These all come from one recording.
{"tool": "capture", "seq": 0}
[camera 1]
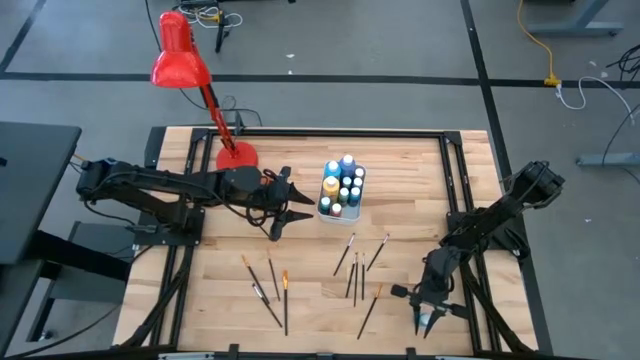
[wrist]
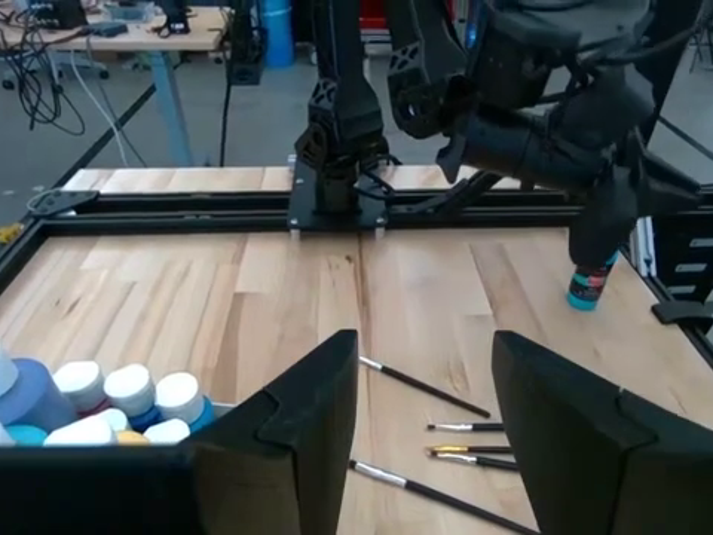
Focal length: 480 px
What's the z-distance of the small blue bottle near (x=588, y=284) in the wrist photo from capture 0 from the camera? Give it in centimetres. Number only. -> 48.6
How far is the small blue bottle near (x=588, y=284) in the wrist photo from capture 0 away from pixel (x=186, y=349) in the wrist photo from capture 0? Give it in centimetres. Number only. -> 40.9
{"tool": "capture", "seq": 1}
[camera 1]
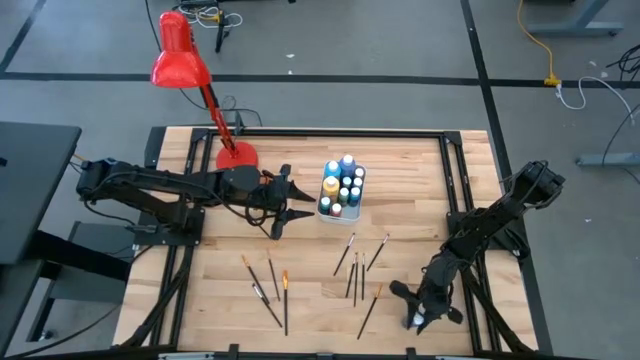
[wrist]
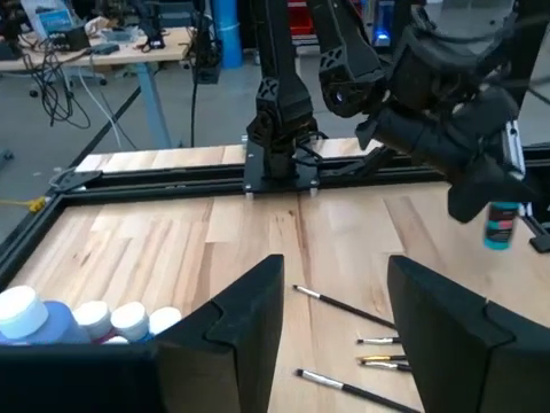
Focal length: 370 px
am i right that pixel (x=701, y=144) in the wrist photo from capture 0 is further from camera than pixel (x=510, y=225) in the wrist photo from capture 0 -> yes
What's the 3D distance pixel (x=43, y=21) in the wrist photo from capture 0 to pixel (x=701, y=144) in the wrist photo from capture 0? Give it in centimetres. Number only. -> 344.6
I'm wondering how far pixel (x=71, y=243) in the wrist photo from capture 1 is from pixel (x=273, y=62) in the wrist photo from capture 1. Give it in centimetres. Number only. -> 39.3
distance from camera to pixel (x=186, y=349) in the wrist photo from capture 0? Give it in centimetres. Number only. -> 46.9
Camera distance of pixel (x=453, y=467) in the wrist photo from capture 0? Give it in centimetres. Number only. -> 36.8
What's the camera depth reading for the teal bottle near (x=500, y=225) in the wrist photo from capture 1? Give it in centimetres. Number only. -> 42.8
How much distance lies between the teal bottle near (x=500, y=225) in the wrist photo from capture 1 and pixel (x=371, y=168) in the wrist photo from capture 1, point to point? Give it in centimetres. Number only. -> 23.3
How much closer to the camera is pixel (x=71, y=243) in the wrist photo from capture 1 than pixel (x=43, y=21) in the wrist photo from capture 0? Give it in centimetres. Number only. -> 118.3
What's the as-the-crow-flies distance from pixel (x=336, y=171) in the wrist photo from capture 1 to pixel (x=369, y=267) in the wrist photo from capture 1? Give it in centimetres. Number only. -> 20.8
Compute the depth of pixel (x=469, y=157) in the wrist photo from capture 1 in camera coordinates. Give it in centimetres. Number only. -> 39.2
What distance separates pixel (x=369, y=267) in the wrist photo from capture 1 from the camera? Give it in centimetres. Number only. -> 47.7
